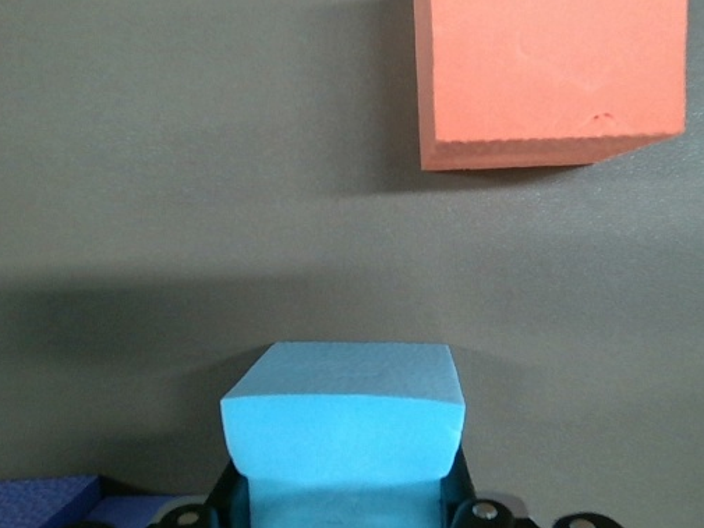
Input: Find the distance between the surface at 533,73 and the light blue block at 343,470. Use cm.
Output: 10.6 cm
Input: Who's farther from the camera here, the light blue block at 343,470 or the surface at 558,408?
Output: The surface at 558,408
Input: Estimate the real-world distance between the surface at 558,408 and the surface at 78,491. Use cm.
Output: 16.8 cm
